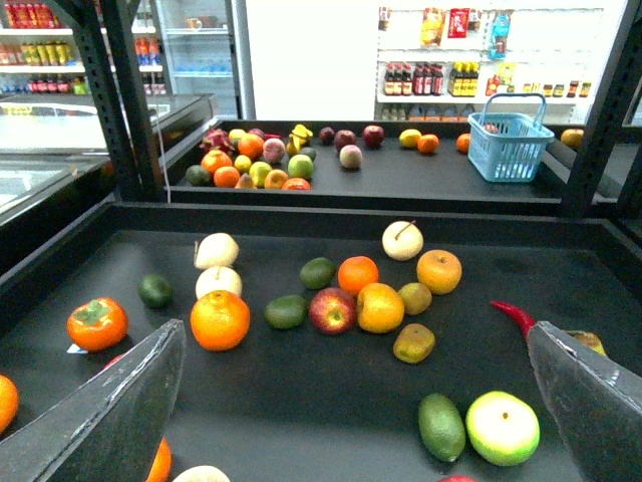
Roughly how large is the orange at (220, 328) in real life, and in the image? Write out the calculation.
Actual span: about 9.5 cm
Endpoints: (220, 290), (220, 350)
Span in the image = 350 - 290 = 60 px
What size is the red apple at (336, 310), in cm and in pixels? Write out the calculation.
Actual span: about 7.9 cm
Endpoints: (309, 310), (356, 310)
Span in the image = 356 - 309 = 47 px
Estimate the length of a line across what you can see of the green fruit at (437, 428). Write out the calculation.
Actual span: about 5.5 cm
Endpoints: (421, 432), (463, 423)
Span in the image = sqrt((463 - 421)^2 + (432 - 423)^2) = 43 px
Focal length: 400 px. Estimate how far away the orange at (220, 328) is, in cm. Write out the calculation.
Depth = focal length * actual span / span in the image = 400 * 9.5 / 60 = 63.3 cm
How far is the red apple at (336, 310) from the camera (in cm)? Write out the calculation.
Depth = focal length * actual span / span in the image = 400 * 7.9 / 47 = 67.2 cm
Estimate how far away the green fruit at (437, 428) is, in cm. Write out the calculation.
Depth = focal length * actual span / span in the image = 400 * 5.5 / 43 = 51.2 cm
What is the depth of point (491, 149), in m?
1.256
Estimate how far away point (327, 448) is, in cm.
51.9
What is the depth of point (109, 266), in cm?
86.8
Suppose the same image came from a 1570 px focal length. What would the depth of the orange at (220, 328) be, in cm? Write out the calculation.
Depth = focal length * actual span / span in the image = 1570 * 9.5 / 60 = 248.6 cm
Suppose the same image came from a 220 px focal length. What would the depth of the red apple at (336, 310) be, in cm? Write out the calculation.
Depth = focal length * actual span / span in the image = 220 * 7.9 / 47 = 37.0 cm
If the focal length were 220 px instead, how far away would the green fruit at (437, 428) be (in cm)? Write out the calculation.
Depth = focal length * actual span / span in the image = 220 * 5.5 / 43 = 28.1 cm
